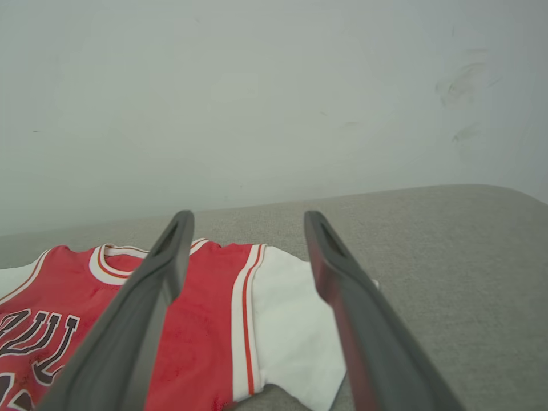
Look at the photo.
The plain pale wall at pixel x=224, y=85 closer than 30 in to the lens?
Yep

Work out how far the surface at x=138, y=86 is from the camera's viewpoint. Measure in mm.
Roughly 498 mm

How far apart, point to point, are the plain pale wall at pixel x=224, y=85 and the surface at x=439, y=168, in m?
Roughly 0.452 m

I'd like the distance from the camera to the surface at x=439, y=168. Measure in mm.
Roughly 582 mm

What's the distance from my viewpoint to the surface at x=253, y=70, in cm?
Roughly 49.1 cm

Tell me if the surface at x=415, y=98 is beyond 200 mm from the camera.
Yep

